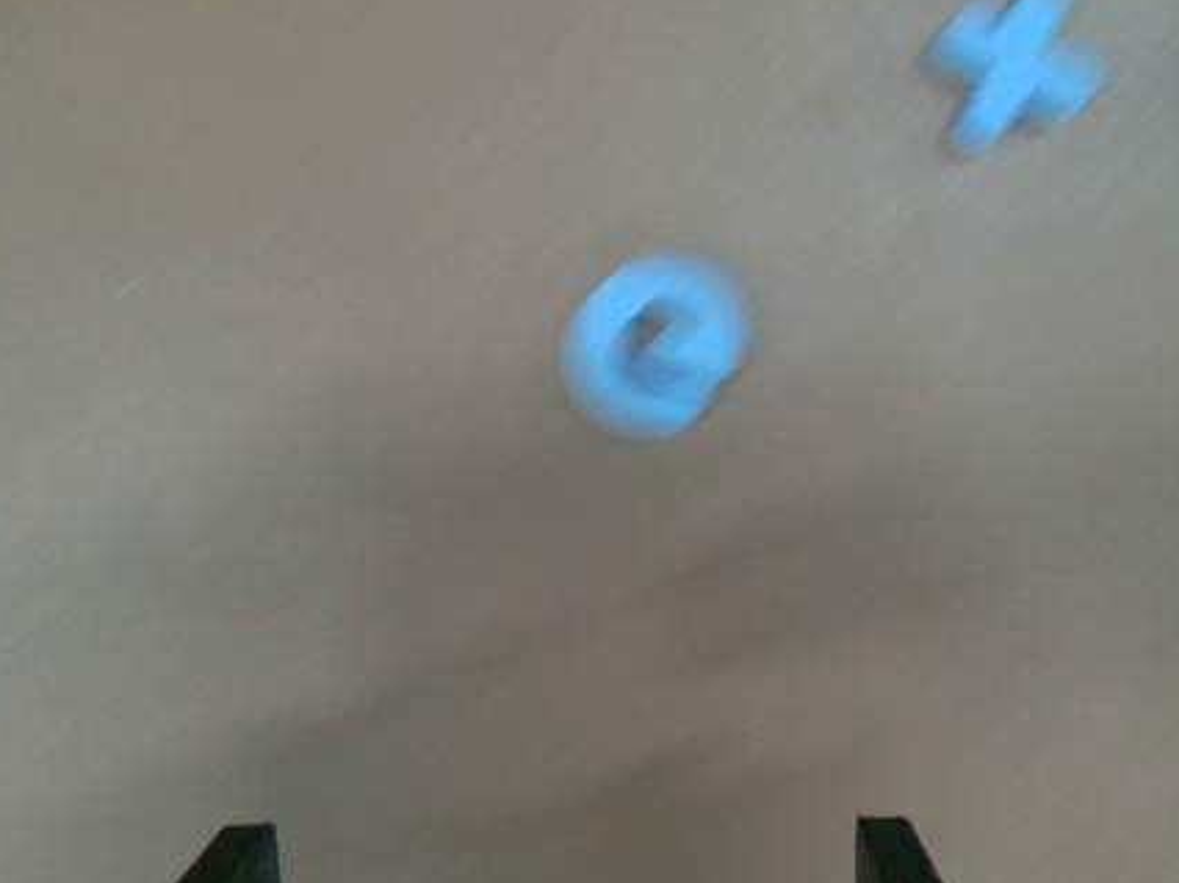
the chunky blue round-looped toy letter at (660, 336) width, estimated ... 31 mm.
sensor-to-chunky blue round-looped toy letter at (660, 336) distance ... 215 mm.
